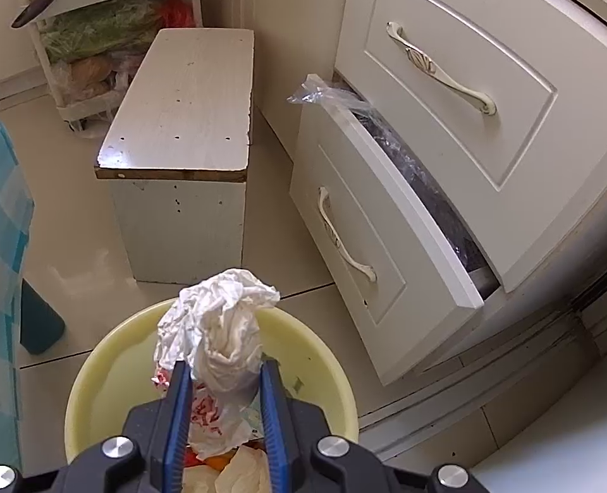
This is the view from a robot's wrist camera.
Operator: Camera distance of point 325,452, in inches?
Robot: about 2.9 inches
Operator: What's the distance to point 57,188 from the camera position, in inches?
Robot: about 26.3 inches
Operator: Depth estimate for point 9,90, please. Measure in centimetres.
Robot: about 79.1 centimetres
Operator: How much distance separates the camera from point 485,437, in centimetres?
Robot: about 52.5 centimetres
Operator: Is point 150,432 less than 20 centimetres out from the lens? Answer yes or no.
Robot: yes
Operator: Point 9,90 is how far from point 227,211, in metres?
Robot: about 0.873 metres
